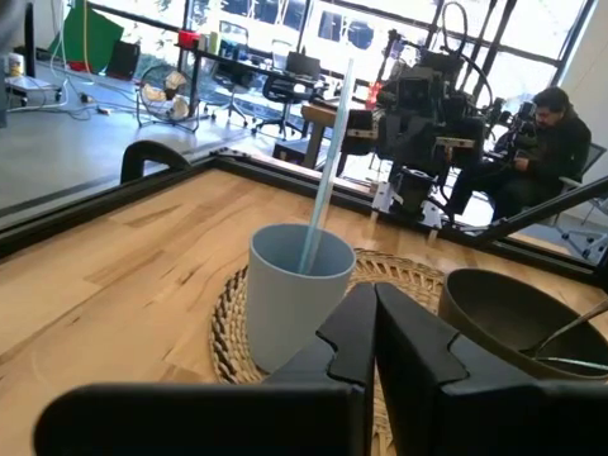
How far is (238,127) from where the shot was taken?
4.470m

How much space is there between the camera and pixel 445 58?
55.4 centimetres

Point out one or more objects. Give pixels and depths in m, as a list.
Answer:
- seated person [542, 138]: 2.195 m

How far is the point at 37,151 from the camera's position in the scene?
9.827 ft

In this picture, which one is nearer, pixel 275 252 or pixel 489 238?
pixel 275 252

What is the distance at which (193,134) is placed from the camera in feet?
13.237

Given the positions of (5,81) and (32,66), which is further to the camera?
(32,66)

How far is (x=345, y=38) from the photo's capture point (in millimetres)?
4019

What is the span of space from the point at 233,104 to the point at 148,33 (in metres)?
1.122

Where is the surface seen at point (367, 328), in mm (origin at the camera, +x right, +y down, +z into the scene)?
(12, 19, 76)

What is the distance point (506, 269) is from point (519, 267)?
0.129ft

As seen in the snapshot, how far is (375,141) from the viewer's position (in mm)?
562

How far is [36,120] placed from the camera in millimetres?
3574

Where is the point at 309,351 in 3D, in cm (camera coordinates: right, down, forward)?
(0.1, 2.0, 6.8)

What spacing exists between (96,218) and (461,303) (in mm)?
423

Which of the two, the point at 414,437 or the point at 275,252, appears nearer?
the point at 414,437

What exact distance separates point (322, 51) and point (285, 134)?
931 mm

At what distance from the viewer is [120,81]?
447.9 cm
